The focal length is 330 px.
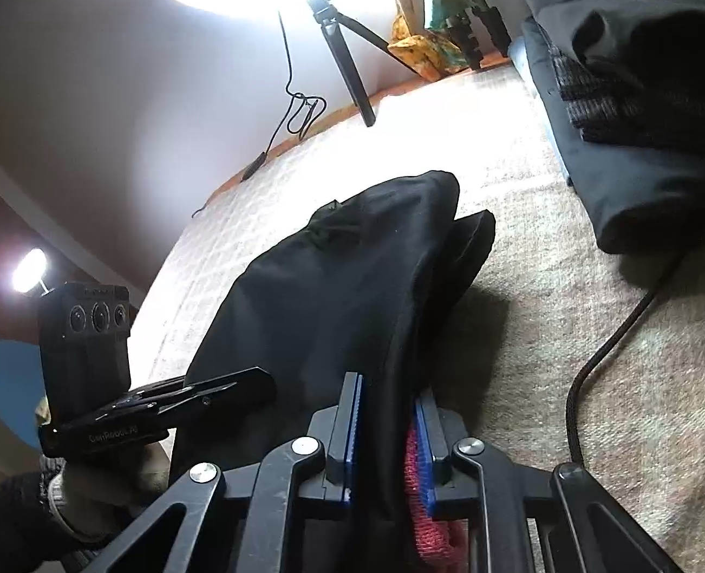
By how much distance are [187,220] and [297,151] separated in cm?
56.5

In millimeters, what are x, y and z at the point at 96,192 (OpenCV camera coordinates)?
(-891, -329, 901)

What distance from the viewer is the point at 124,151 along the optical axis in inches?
27.40

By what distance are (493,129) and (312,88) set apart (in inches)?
13.04

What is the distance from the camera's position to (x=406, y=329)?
10.9cm

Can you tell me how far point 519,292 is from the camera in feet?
0.475

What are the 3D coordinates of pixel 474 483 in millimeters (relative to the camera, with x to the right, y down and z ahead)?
(27, 45, 65)

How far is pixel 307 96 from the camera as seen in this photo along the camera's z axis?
0.465 m

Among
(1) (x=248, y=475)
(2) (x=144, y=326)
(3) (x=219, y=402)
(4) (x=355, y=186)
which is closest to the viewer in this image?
(1) (x=248, y=475)

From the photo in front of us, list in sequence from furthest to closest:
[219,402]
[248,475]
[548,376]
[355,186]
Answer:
[355,186]
[219,402]
[548,376]
[248,475]

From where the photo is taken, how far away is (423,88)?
35.7 cm

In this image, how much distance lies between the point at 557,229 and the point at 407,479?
0.138m

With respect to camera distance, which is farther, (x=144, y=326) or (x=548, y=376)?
(x=144, y=326)

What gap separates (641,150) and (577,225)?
0.054 metres

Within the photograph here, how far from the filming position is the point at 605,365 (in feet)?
0.335

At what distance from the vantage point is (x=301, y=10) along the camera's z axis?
0.348 meters

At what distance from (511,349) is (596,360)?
38 mm

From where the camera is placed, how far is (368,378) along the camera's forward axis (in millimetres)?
117

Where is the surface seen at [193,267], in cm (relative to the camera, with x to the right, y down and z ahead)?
(-22.7, -2.9, 45.1)

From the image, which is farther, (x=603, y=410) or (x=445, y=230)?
(x=445, y=230)

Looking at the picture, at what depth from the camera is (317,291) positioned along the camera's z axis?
164mm

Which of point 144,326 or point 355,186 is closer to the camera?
point 355,186

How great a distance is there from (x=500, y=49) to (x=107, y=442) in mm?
480
